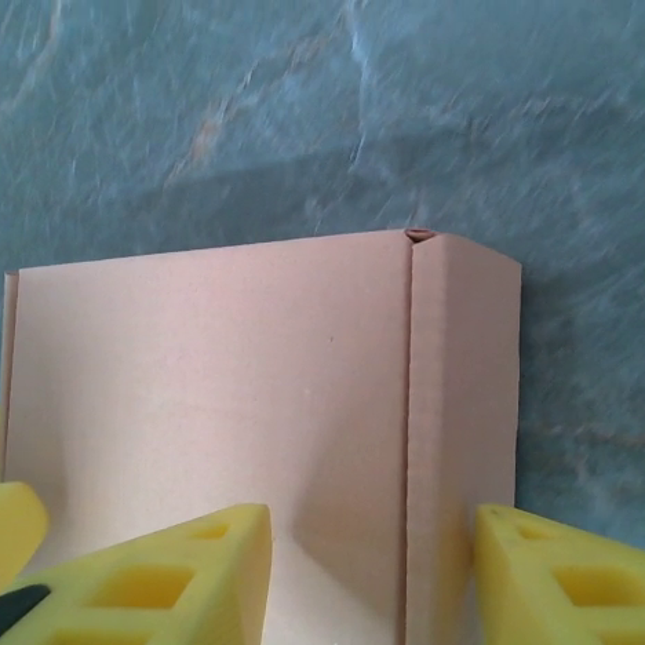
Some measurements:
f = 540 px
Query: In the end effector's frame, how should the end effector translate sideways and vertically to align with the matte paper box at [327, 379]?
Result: Left: 0.8 cm / up: 2.0 cm.
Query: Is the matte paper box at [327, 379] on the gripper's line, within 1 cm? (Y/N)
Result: N.
